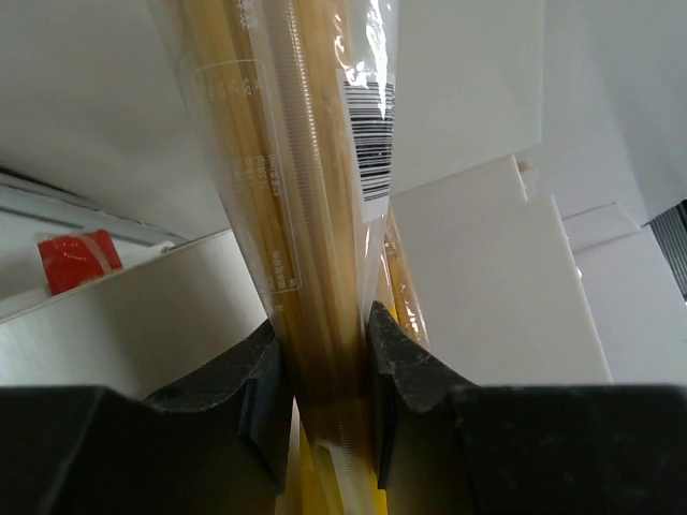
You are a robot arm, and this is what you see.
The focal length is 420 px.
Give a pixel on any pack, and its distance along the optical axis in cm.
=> (311, 215), 11 cm
